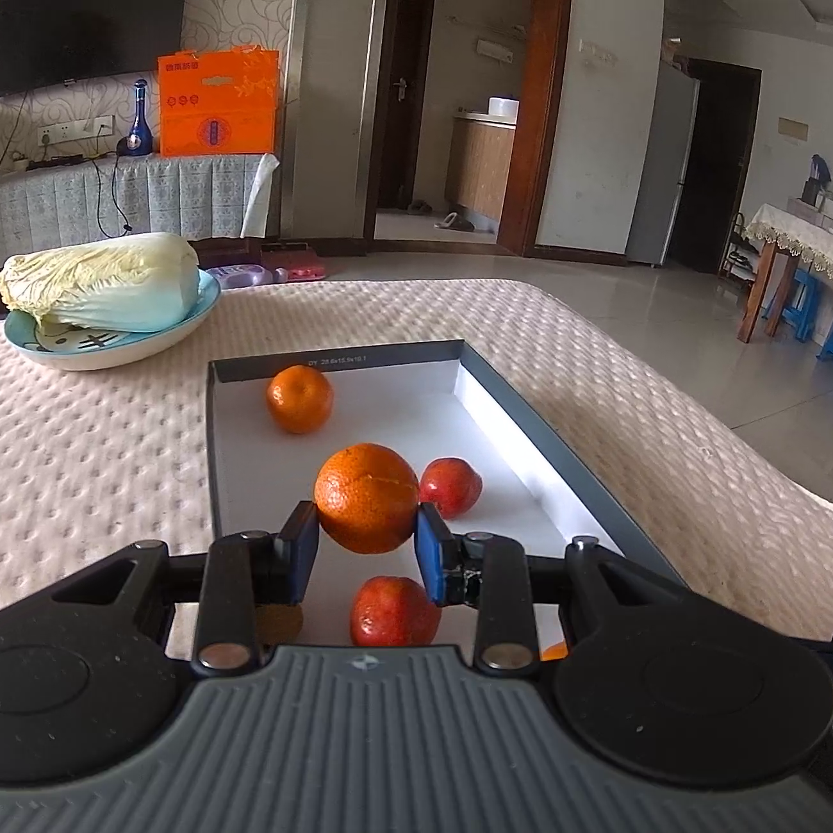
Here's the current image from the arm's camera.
Operator: the orange @ x=366, y=490 broader than 2 centimetres
Answer yes or no.
Robot: Yes.
Operator: When you look at this photo, can you tell me which of the two, the orange @ x=366, y=490 or the brown kiwi-like fruit @ x=277, y=623, is positioned farther away from the camera that took it? Answer in a sentence.
Robot: Measured from the camera, the farther of the orange @ x=366, y=490 and the brown kiwi-like fruit @ x=277, y=623 is the brown kiwi-like fruit.
Operator: camera to the cabbage @ x=138, y=282 distance pls
Answer in a sentence.
Robot: The depth of the cabbage @ x=138, y=282 is 33.7 centimetres.
